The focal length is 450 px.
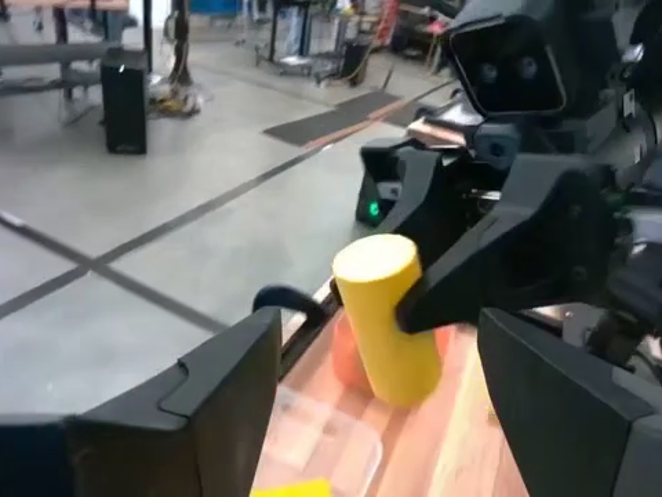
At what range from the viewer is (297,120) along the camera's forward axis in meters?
4.346

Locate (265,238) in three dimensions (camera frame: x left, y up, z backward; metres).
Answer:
(0.361, 0.057, -2.504)

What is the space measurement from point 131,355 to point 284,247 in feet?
3.310

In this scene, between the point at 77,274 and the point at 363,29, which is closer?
the point at 77,274

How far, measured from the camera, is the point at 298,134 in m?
3.959

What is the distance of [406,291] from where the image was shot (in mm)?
154

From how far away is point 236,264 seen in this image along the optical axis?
88.16 inches

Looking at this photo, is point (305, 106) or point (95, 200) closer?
point (95, 200)

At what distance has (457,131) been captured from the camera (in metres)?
0.210

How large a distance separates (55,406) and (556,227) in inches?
65.68

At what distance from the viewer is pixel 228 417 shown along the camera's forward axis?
6.9 centimetres

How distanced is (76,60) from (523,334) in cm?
414.3

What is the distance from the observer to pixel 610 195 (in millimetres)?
156

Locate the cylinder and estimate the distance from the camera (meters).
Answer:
(386,318), 0.155 meters

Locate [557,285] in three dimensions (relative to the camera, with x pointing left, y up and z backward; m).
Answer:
(-0.085, -0.014, -0.164)

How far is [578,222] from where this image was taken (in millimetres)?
156

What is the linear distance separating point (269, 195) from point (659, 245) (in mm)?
2881

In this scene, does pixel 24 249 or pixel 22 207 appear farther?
pixel 22 207
